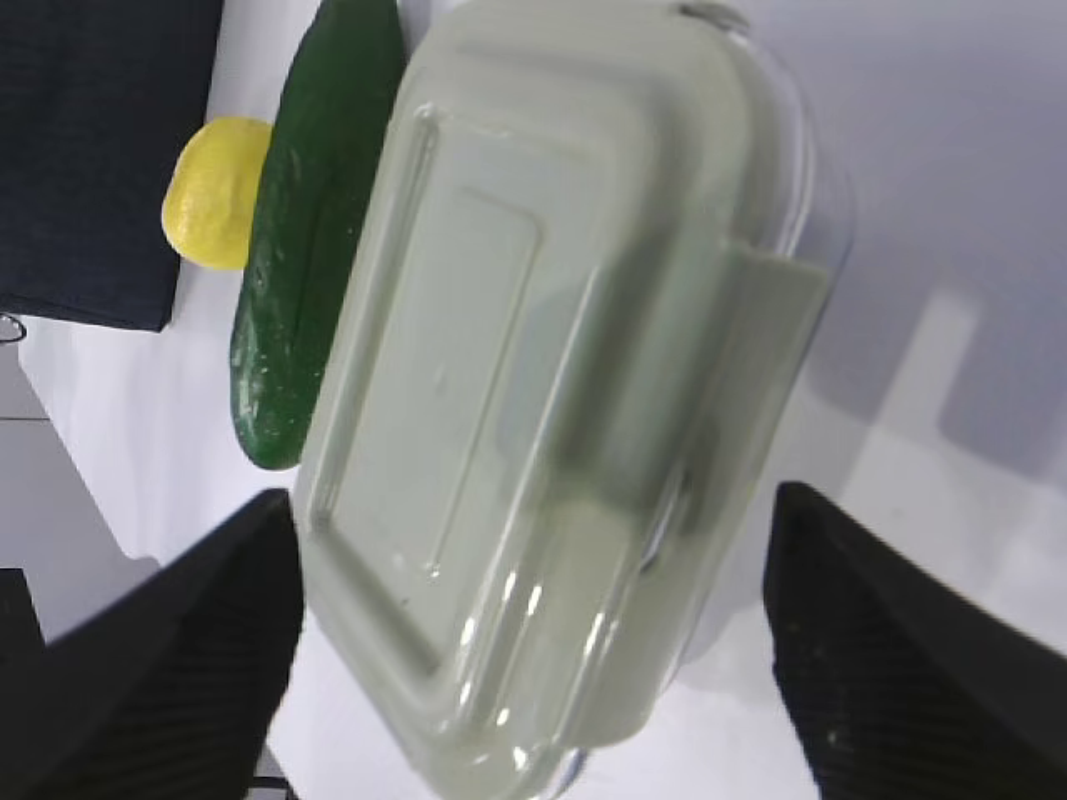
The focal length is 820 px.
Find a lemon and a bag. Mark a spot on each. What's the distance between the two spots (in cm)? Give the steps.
Lemon: at (209, 204), depth ~ 32.4 cm
Bag: at (105, 79), depth ~ 38.0 cm
Offset in the image plane ~ 9.8 cm
Depth offset = 38.0 - 32.4 = 5.6 cm
Total distance = sqrt(offset in the image plane**2 + depth offset**2) = sqrt(9.8**2 + 5.6**2) = 11.3 cm
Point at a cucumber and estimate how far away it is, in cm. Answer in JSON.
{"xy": [345, 70], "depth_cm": 25.5}
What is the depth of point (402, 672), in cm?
15.1
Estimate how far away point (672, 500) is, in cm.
12.0
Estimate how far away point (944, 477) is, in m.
0.14
